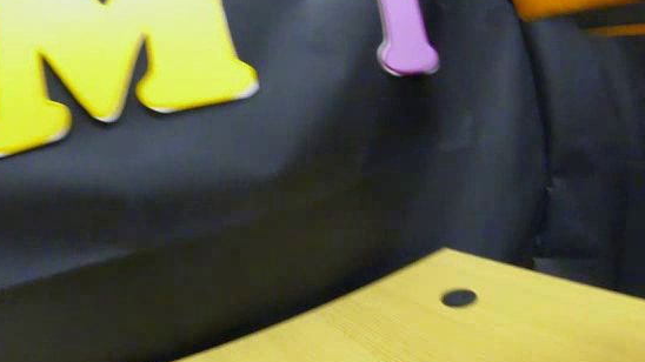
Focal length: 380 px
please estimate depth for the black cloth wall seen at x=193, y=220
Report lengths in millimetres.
429
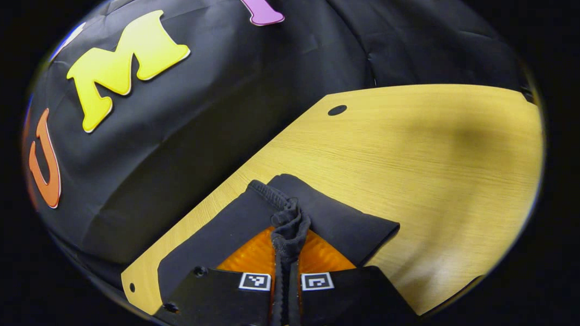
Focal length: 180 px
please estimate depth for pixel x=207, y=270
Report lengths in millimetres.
65
